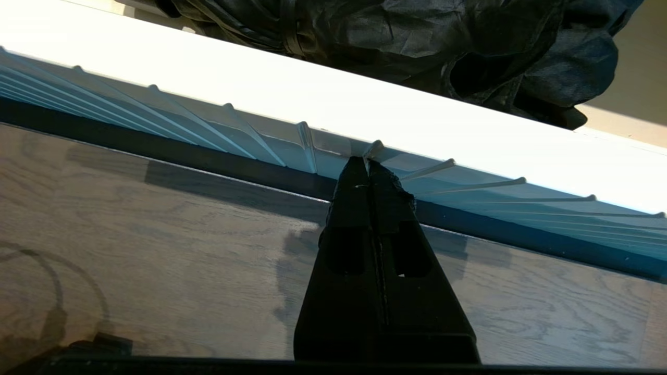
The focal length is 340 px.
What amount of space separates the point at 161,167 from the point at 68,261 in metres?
0.20

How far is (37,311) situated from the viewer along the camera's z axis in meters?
0.50

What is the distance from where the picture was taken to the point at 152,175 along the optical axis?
512 millimetres

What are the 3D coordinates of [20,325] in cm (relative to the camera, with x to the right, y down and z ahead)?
(-47.0, 20.5, 50.0)

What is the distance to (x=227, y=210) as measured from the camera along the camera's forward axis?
0.50 m

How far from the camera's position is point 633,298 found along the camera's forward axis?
0.51 m

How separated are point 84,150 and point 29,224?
14.1cm

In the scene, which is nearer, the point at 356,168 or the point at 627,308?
the point at 356,168

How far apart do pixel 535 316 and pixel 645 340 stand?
0.17m

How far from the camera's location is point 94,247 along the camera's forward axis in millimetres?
509

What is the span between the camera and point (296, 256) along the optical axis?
0.50 meters

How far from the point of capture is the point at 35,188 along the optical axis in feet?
1.69

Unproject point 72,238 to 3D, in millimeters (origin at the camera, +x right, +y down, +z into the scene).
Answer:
(-402, 76, 510)

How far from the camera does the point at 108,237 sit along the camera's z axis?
1.672 ft

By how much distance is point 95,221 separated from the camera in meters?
0.51

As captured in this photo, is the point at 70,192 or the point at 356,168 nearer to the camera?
the point at 356,168

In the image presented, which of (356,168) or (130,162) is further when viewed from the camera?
(130,162)

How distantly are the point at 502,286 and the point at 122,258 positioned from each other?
0.58 meters

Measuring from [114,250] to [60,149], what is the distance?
0.588 ft

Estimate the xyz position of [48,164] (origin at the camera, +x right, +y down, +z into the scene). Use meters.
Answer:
(-0.443, -0.038, 0.515)

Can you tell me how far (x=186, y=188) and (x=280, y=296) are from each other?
0.22 metres
